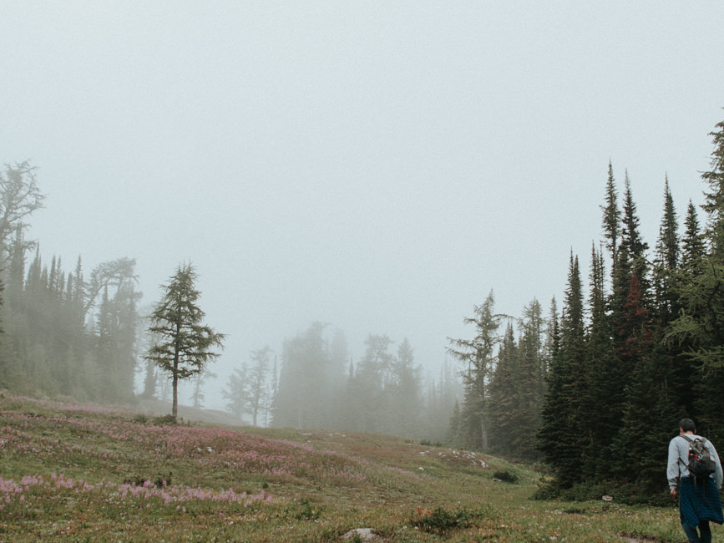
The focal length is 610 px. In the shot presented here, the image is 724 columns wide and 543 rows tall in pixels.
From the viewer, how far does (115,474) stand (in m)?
26.5

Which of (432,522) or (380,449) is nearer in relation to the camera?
(432,522)

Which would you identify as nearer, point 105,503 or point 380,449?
point 105,503

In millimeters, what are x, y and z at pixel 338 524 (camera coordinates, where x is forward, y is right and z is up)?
(17288, -470, -6981)

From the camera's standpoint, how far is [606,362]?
150ft

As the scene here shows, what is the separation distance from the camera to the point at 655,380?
39.7 meters

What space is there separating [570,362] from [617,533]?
113ft

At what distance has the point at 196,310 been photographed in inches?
2046

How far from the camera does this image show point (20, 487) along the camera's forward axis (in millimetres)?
20623

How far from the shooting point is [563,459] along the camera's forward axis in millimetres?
46062

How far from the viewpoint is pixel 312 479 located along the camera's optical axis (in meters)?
32.9

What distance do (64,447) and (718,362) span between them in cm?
3426

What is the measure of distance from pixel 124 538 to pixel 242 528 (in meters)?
3.23

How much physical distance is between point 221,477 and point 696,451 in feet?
73.1

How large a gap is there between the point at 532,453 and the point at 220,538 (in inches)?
2480

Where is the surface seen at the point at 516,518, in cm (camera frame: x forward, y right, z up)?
(1977, 522, -804)

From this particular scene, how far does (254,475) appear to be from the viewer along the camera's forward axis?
103ft

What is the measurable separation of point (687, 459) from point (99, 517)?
15906 millimetres

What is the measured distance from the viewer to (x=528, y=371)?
3067 inches

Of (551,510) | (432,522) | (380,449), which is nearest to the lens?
(432,522)

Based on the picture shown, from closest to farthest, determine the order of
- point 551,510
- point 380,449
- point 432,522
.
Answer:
1. point 432,522
2. point 551,510
3. point 380,449

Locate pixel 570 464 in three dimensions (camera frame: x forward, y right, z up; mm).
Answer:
(44729, 15982, -14426)
